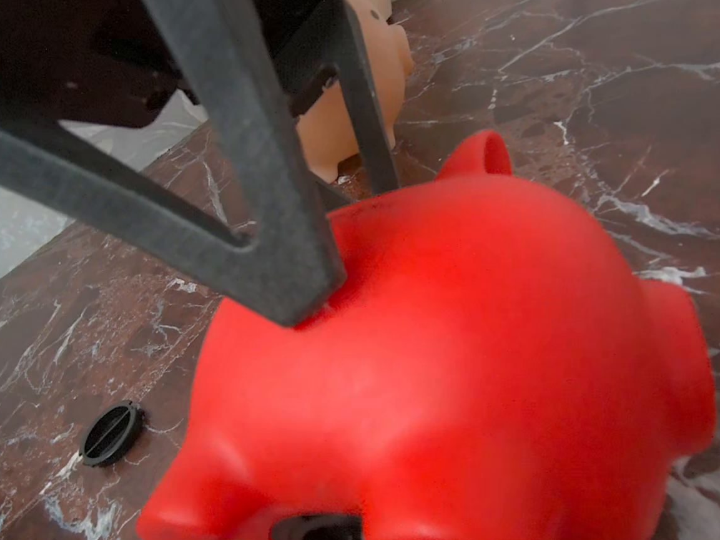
What is the direct line distance between the black round disc located at 110,434 and the spot at pixel 496,154 in inches? Roughly is fine. Don't use digits.

nine inches

the depth at the black round disc located at 110,434 in inches? Roughly is fine. Don't use digits.

nine inches

How far off is the spot at pixel 57,131 from whoever took this picture in inches? Roughly is fine. Don't use digits.

three inches

The spot at pixel 202,304 and the spot at pixel 349,357: distance in inches? Roughly is fine. Don't use digits.

nine inches

Which is farther from the spot the photo was taken from, the spot at pixel 415,118 or the spot at pixel 496,154?

the spot at pixel 415,118

distance from the spot at pixel 415,118 to the spot at pixel 57,131 in inches? Roughly is fine. Don't use digits.

twelve inches

